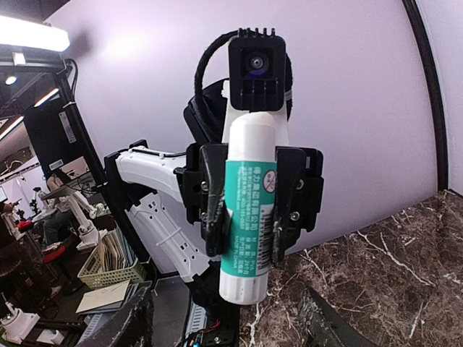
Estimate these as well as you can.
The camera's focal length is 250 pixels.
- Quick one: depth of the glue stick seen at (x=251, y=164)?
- 10 cm
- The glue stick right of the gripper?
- yes
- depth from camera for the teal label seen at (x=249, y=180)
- 10 cm
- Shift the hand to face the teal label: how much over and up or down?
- right 1 cm, up 4 cm
